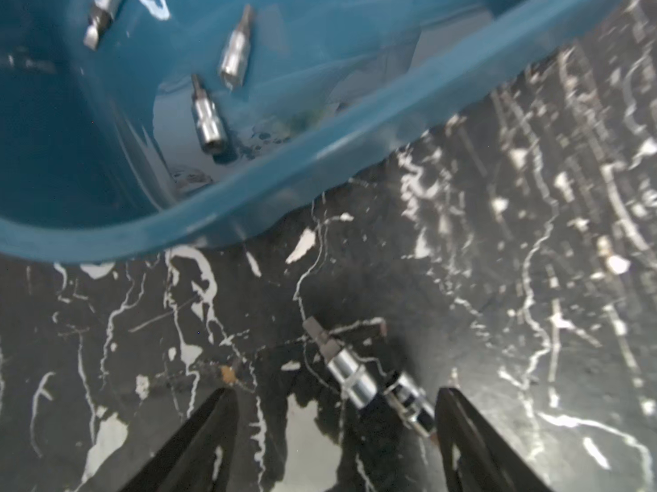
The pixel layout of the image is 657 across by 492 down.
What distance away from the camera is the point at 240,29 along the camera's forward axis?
0.411 ft

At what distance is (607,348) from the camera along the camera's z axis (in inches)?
4.24

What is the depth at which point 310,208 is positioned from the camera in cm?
12.1

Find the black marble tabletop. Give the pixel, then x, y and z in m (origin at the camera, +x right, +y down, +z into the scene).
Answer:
(521, 298), at (0.074, 0.019, 0.112)

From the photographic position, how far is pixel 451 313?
11.2 centimetres

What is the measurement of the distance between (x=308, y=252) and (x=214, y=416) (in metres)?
0.059

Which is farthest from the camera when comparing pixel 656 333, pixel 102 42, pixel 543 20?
pixel 102 42

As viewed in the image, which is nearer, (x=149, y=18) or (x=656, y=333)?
(x=656, y=333)

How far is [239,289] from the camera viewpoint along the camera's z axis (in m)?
0.119

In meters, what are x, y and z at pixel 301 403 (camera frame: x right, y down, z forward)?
(-0.010, 0.054, 0.113)

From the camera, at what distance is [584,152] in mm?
117

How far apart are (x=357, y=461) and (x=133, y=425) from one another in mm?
83

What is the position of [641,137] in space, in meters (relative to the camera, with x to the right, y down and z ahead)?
(0.129, -0.042, 0.116)

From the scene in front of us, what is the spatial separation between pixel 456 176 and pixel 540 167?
1.34 inches

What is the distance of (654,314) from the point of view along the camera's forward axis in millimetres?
108

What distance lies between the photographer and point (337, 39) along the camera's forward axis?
0.127 m

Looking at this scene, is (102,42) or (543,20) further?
(102,42)
